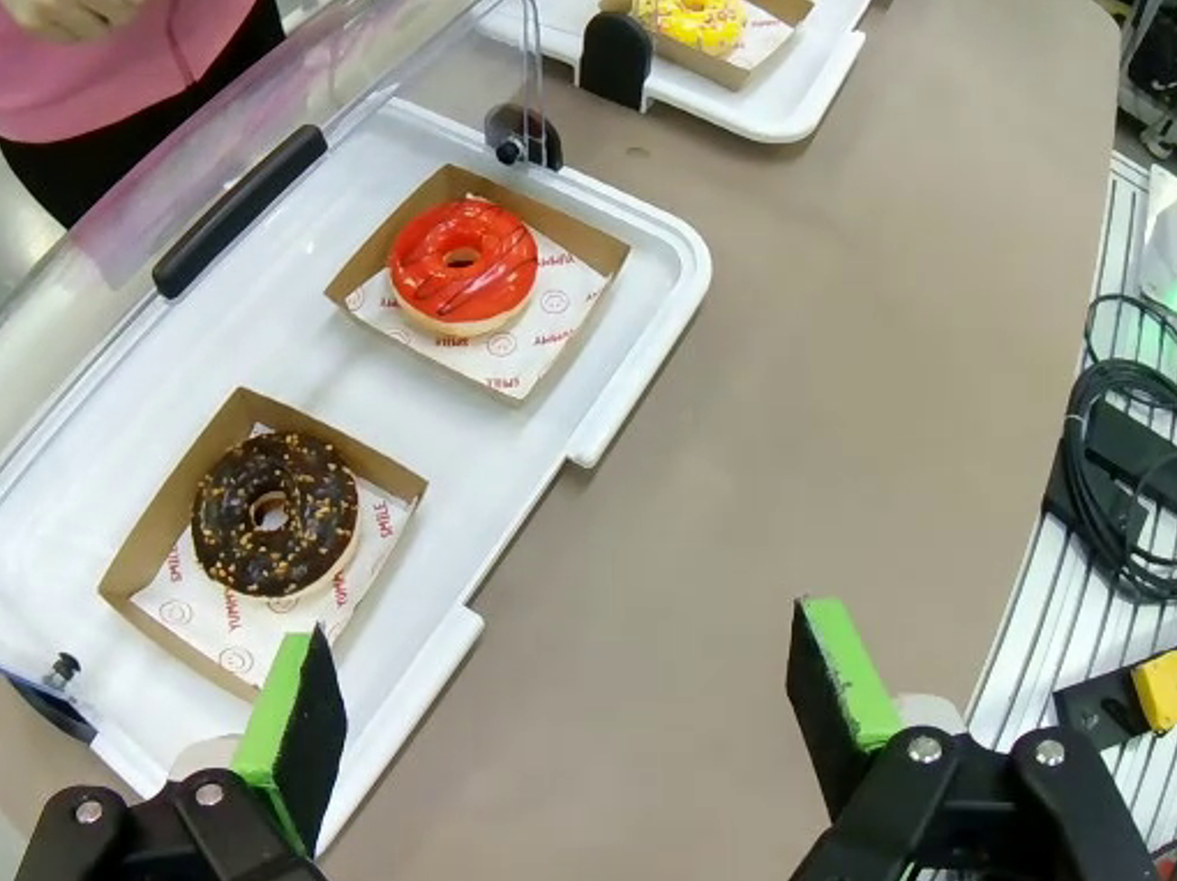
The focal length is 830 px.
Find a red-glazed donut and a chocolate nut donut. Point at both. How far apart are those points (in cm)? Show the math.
Red-glazed donut: pixel (462, 261), depth ≈ 50.3 cm
Chocolate nut donut: pixel (278, 501), depth ≈ 42.0 cm
Offset in the image plane ≈ 16.3 cm
Depth offset = 50.3 - 42.0 = 8.3 cm
Straight-line distance = √(offset in the image plane² + depth offset²) = √(16.3² + 8.3²) = 18.3 cm
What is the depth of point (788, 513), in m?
0.457
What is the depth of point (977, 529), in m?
0.451
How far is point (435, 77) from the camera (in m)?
0.474
